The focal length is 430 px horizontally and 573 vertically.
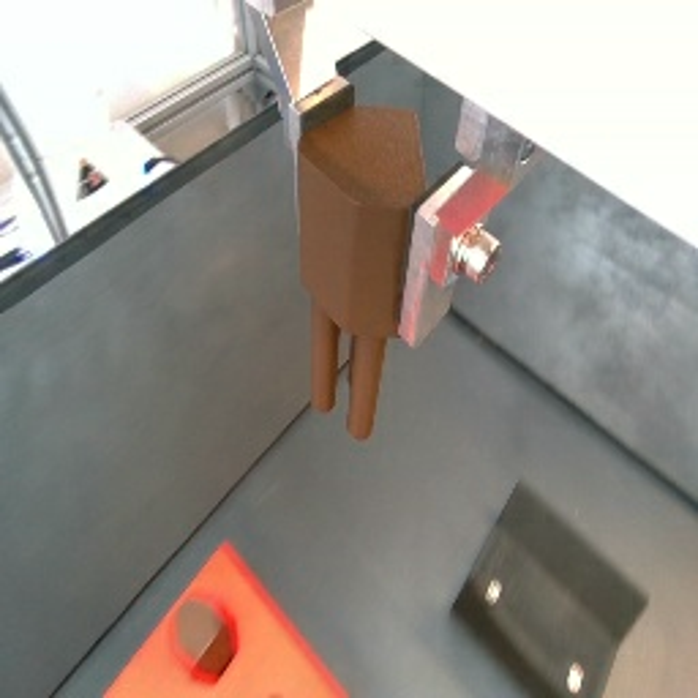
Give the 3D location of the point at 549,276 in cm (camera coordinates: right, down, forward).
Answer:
(23.5, -6.4, 47.9)

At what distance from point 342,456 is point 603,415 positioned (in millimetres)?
281

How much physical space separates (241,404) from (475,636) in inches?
10.45

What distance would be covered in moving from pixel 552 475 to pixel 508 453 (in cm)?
4.5

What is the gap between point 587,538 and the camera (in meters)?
0.407

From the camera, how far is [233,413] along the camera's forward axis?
1.387 ft

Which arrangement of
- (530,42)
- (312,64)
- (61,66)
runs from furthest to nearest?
(61,66)
(312,64)
(530,42)

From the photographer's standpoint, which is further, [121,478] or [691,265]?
[691,265]

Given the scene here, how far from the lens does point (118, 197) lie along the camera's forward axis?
0.503 meters

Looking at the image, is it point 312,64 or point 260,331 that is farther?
point 260,331

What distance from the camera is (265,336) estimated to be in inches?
17.36

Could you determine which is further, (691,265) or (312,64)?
(691,265)

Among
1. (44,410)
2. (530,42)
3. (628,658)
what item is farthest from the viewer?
(628,658)

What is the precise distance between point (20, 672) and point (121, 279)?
0.800 ft

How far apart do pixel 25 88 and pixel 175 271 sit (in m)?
0.219

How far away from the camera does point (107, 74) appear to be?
73.8 centimetres

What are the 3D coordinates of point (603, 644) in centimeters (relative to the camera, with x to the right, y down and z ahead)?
(22.3, 18.6, 35.8)

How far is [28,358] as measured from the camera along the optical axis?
0.332m

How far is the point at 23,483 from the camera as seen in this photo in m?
0.329

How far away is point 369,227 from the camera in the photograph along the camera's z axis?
0.114 metres

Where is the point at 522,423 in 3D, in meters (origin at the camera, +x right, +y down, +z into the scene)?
(0.199, 0.059, 0.466)

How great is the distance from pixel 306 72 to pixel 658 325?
1.487ft

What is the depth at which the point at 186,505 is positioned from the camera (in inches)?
15.69
